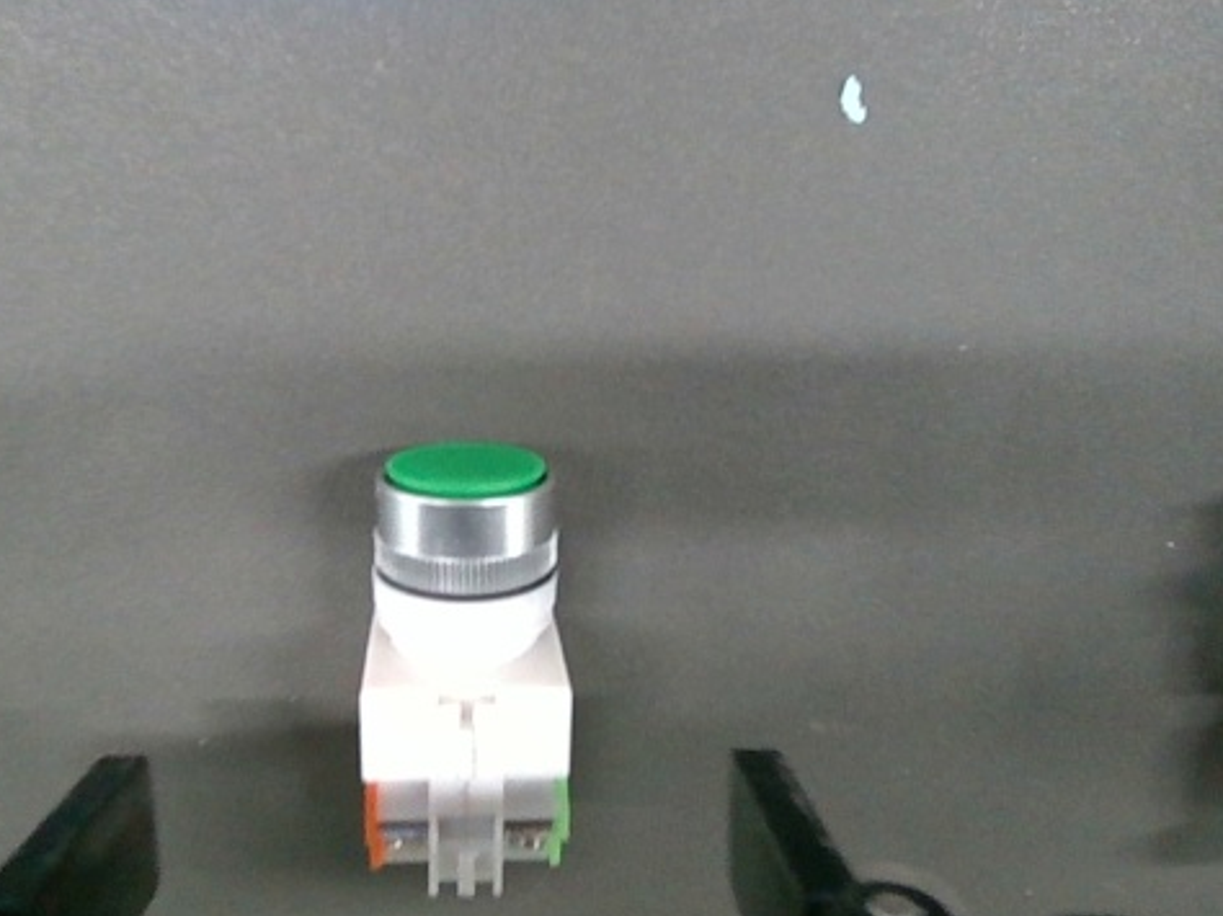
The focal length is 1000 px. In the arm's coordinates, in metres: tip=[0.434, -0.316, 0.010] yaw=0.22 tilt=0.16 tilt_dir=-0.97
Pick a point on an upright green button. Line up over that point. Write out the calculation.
Upright green button: pixel (468, 664)
Going straight down, the gripper lands at: (445, 819)
Gap right in the picture ≈ 0.004 m
Gap up in the picture ≈ 0.035 m
Picture right, in the arm's axes = (cos(yaw), sin(yaw)) = (cos(0.22), sin(0.22)) = (0.976, 0.218)
Picture up, in the arm's axes = (-sin(yaw), cos(yaw)) = (-0.218, 0.976)
Move = gap right * picture right + gap up * picture up = 0.004 * (0.976, 0.218) + 0.035 * (-0.218, 0.976) = (-0.004, 0.035) m
Target = tip + move = (0.434, -0.316) + (-0.004, 0.035) = (0.430, -0.281) m
Distance to move = sqrt((-0.004)^2 + 0.035^2) = 0.035 m
Lined up before moving (within 0.02 m)? 0.035 >= 0.02, so no
